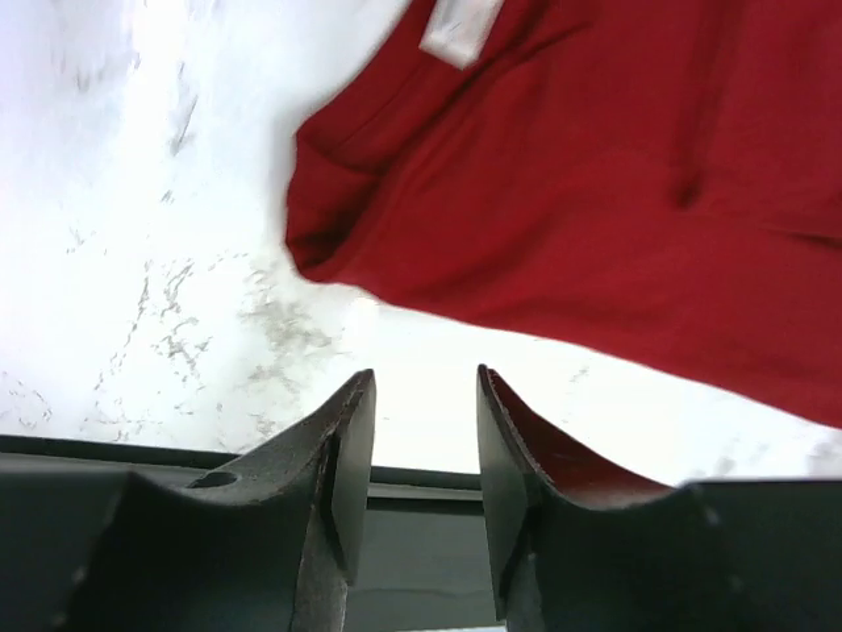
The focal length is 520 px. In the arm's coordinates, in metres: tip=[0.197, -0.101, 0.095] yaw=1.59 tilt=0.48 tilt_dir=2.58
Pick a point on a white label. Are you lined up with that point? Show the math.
White label: pixel (461, 25)
Spot straight below the gripper: (374, 282)
Gap right in the picture ≈ 0.036 m
Gap up in the picture ≈ 0.094 m
Picture right, in the arm's axes = (cos(yaw), sin(yaw)) = (cos(1.59), sin(1.59)) = (-0.019, 1.000)
Picture up, in the arm's axes = (-sin(yaw), cos(yaw)) = (-1.000, -0.019)
Move = gap right × picture right + gap up × picture up = 0.036 × (-0.019, 1.000) + 0.094 × (-1.000, -0.019) = (-0.095, 0.034) m
Goal = tip + move = (0.197, -0.101) + (-0.095, 0.034) = (0.102, -0.067) m
Distance to move = √((-0.095)² + 0.034²) = 0.101 m
Lined up (within 0.02 m)? 0.101 ≥ 0.02, so no
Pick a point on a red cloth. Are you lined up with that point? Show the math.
Red cloth: pixel (619, 187)
Spot straight below the gripper: (374, 282)
Gap right in the picture ≈ 0.112 m
Gap up in the picture ≈ 0.032 m
Picture right, in the arm's axes = (cos(yaw), sin(yaw)) = (cos(1.59), sin(1.59)) = (-0.019, 1.000)
Picture up, in the arm's axes = (-sin(yaw), cos(yaw)) = (-1.000, -0.019)
Move = gap right × picture right + gap up × picture up = 0.112 × (-0.019, 1.000) + 0.032 × (-1.000, -0.019) = (-0.034, 0.111) m
Goal = tip + move = (0.197, -0.101) + (-0.034, 0.111) = (0.163, 0.010) m
Distance to move = √((-0.034)² + 0.111²) = 0.116 m
Lined up (within 0.02 m)? 0.116 ≥ 0.02, so no
